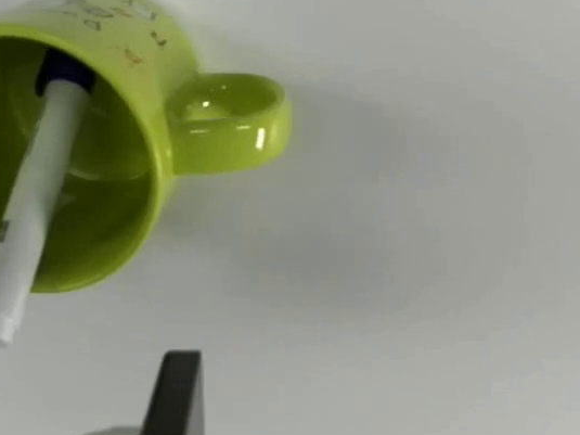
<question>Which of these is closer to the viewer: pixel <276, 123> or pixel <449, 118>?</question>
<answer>pixel <276, 123></answer>
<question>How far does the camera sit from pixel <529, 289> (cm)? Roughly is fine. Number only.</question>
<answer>35</answer>
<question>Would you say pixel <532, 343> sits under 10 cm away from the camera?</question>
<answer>no</answer>
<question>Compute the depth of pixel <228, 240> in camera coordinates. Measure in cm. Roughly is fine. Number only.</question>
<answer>35</answer>
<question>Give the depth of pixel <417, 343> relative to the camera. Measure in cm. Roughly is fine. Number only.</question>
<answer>37</answer>
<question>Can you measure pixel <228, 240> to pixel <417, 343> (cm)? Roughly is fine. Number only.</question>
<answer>10</answer>
